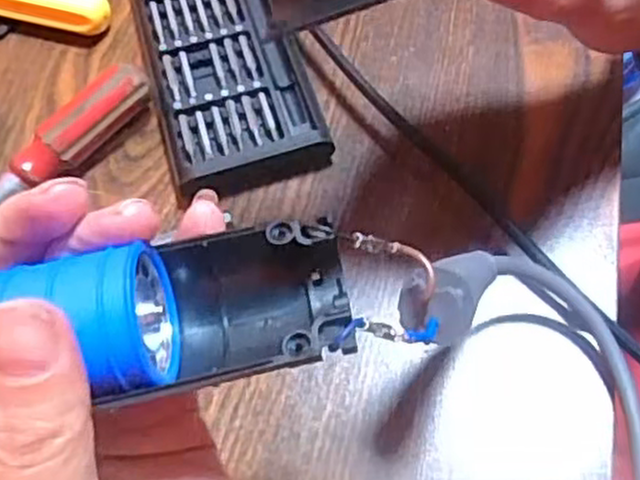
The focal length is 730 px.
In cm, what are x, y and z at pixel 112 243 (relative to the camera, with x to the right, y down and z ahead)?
(-4.3, 0.0, 16.2)

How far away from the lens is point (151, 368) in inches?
6.14

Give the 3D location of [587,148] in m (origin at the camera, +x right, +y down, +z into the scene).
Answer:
(0.120, -0.041, 0.313)

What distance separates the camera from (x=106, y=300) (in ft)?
0.518

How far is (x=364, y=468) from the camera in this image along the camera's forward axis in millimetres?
262

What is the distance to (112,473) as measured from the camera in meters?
0.186

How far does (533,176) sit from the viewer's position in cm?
31.2

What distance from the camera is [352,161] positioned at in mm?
318

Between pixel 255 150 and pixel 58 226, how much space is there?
14.8cm

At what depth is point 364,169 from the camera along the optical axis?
1.035ft

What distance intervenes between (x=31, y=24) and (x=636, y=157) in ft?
1.381

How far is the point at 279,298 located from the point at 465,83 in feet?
0.642

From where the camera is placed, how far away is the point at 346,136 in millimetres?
324

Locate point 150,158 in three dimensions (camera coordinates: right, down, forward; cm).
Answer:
(-7.2, -3.6, 32.7)

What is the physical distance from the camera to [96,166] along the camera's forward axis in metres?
0.326
